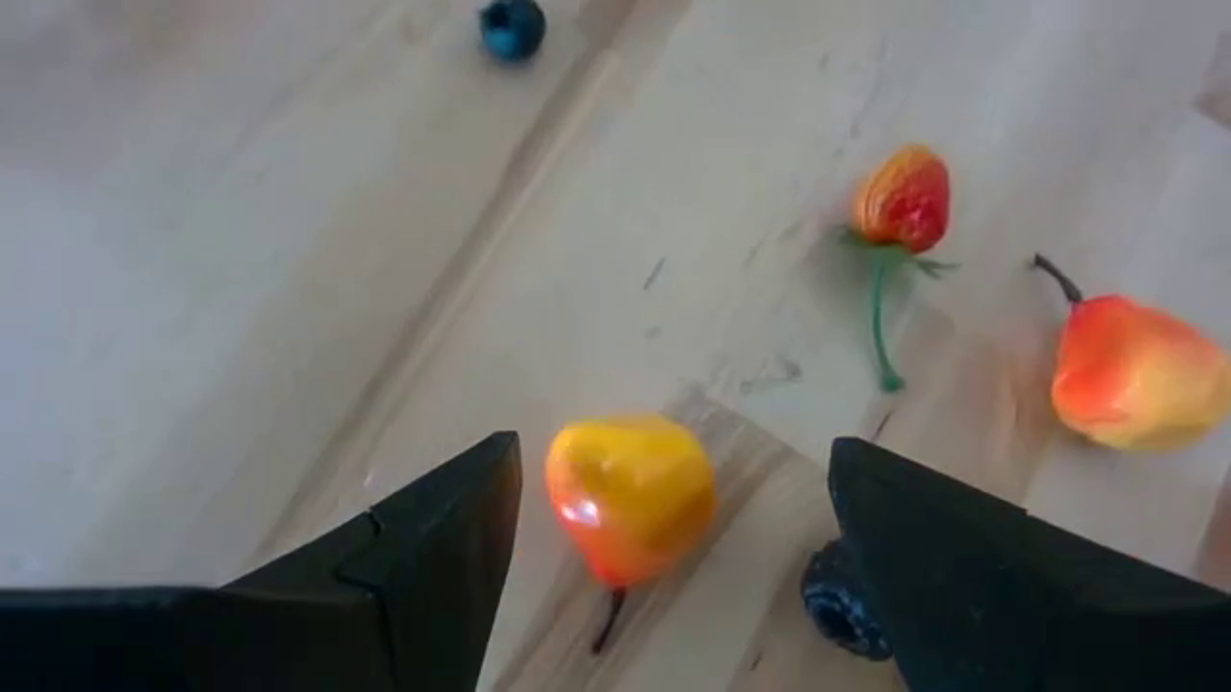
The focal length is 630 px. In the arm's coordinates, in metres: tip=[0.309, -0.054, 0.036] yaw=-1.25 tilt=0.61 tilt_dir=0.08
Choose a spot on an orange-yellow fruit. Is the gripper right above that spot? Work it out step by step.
Orange-yellow fruit: at (629, 498)
Where the gripper would land: (669, 462)
Gap right in the picture: about -0.008 m
Gap up in the picture: about -0.007 m
Picture right, in the arm's axes = (cos(yaw), sin(yaw)) = (cos(-1.25), sin(-1.25)) = (0.315, -0.949)
Picture up, in the arm's axes = (-sin(yaw), cos(yaw)) = (0.949, 0.315)
Move = gap right * picture right + gap up * picture up = -0.008 * (0.315, -0.949) + (-0.007) * (0.949, 0.315) = (-0.009, 0.005) m
Goal = tip + move = (0.309, -0.054) + (-0.009, 0.005) = (0.300, -0.049) m
Distance to move = sqrt((-0.009)^2 + 0.005^2) = 0.010 m
Lined up (within 0.02 m)? 0.010 < 0.02, so yes
